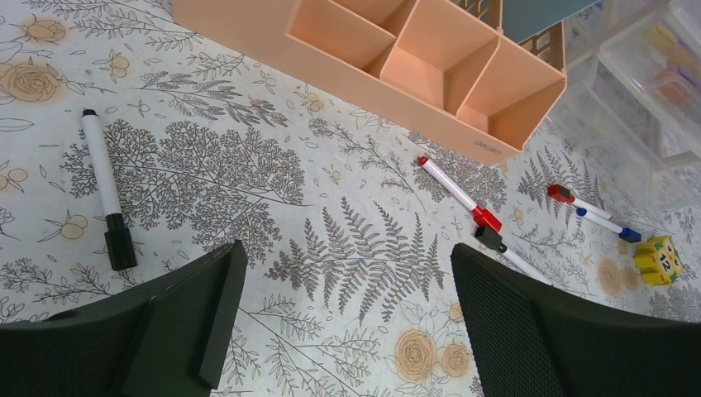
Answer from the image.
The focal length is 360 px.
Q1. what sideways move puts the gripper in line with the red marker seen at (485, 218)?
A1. Right: 0.131 meters.

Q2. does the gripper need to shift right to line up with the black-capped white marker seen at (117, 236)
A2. No.

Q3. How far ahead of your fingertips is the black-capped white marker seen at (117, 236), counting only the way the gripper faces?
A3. Approx. 0.038 meters.

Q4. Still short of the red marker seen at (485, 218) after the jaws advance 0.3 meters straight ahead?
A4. No.

